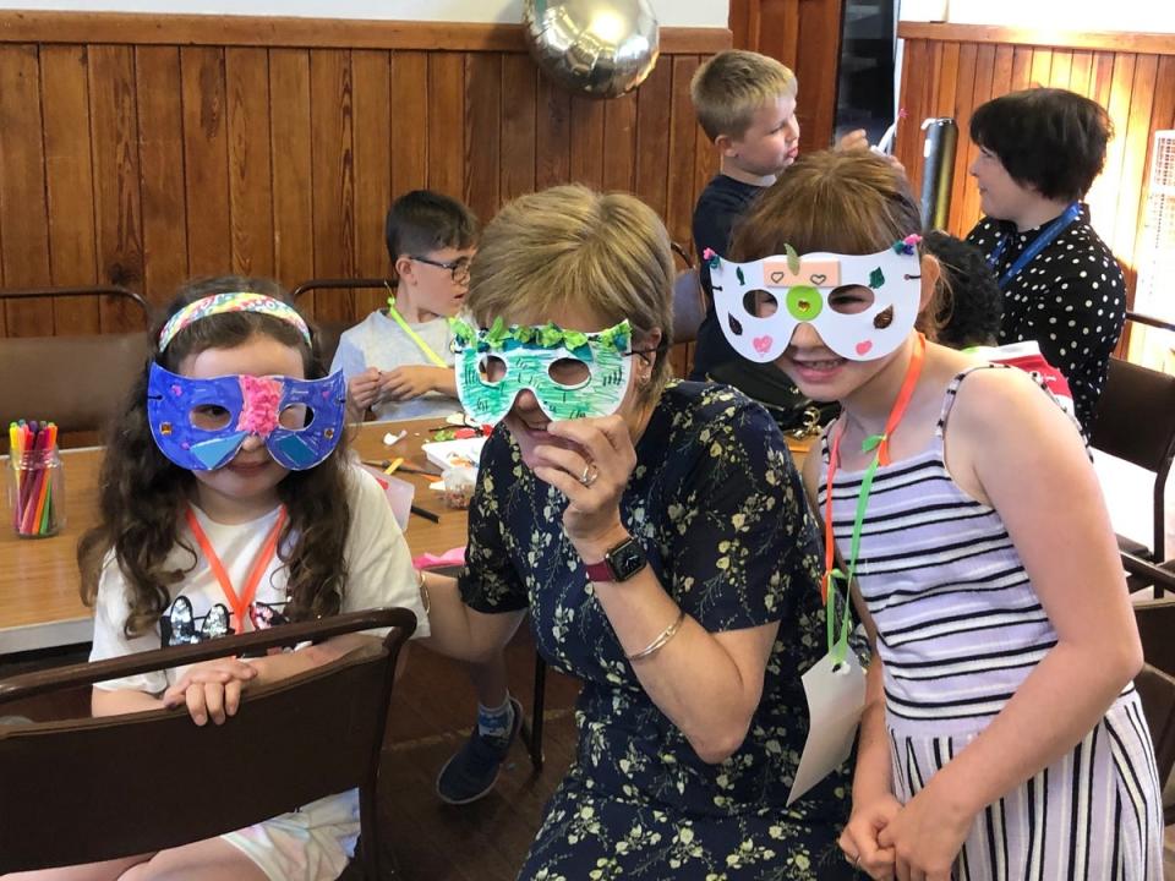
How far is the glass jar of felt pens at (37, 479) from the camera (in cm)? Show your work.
Endpoints: (34, 420), (37, 538)
True span ~ 18.7 cm
Span in pixels = sqrt((37 - 34)**2 + (538 - 420)**2) = 118 px
Focal length ~ 1310 px
Distance from the camera = focal length * true span / span in pixels = 1310 * 18.7 / 118 = 207.6 cm
